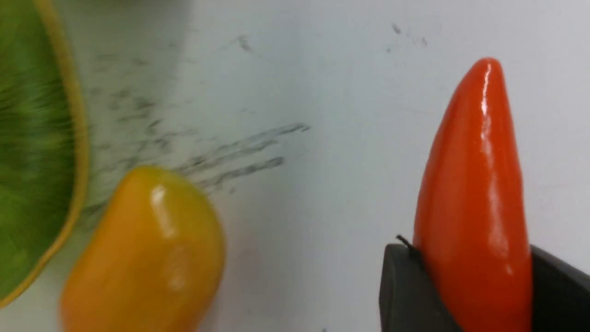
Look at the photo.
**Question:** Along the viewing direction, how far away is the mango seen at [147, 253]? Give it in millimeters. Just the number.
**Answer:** 173

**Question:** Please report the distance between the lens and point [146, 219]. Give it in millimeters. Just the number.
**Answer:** 174

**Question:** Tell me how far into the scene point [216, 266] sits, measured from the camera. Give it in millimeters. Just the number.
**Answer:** 191

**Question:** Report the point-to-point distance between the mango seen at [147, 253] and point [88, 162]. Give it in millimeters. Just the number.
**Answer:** 80

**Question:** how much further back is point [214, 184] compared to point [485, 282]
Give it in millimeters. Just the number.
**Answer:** 125

